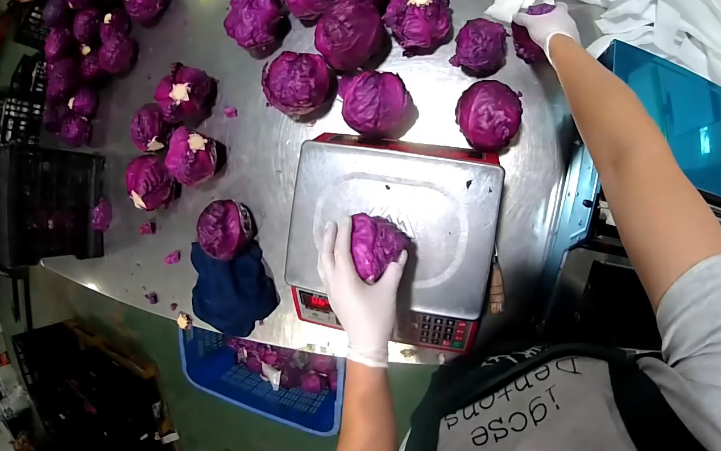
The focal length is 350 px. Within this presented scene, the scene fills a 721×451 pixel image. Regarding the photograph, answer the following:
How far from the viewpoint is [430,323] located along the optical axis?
516 millimetres

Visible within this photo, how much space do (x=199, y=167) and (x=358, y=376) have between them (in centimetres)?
45.8

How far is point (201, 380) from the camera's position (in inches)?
40.92

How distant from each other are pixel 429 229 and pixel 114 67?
90.0cm

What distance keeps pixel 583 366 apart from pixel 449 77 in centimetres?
49.2

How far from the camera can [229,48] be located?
0.65 m

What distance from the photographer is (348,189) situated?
0.49 meters

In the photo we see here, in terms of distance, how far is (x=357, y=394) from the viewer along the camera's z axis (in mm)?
391

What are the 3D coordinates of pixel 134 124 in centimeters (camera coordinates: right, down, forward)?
(-49.2, -19.6, 60.9)

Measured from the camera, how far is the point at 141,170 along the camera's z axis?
606 mm

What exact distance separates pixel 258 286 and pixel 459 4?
2.110ft

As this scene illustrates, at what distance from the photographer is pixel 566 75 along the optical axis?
320 millimetres

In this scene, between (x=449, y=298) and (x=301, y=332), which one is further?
(x=301, y=332)

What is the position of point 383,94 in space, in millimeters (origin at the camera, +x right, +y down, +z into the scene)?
(30, -190, 483)

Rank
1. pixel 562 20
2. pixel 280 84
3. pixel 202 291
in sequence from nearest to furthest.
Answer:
pixel 562 20 → pixel 280 84 → pixel 202 291

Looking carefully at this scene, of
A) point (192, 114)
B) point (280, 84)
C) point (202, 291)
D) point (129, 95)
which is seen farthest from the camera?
point (129, 95)

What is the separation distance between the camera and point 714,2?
1.000 feet

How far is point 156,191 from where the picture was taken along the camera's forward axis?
627 mm

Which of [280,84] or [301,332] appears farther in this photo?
[301,332]

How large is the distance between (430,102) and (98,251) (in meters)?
0.95

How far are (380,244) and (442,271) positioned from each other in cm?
11.6

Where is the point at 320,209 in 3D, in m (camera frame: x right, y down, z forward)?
(-0.059, -0.022, 0.513)
